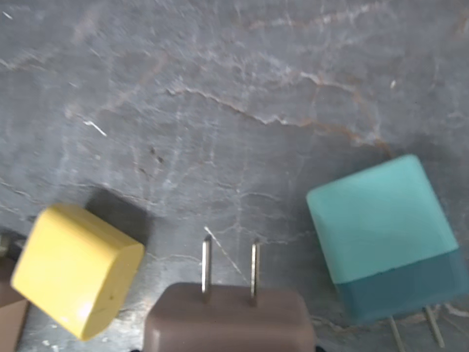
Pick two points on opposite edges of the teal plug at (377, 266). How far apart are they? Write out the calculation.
True span ≈ 4.1 cm
Opposite edges: (333, 283), (455, 238)
Span in pixels = √((455 − 333)² + (283 − 238)²) = 130 px
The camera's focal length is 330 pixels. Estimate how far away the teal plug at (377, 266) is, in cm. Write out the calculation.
Distance = focal length × true span / span in pixels = 330 × 4.1 / 130 = 10.4 cm
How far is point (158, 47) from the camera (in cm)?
16.8
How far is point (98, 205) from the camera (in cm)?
17.0
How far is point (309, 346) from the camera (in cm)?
7.7
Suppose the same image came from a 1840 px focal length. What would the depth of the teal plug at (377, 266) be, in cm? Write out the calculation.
Distance = focal length × true span / span in pixels = 1840 × 4.1 / 130 = 58.0 cm
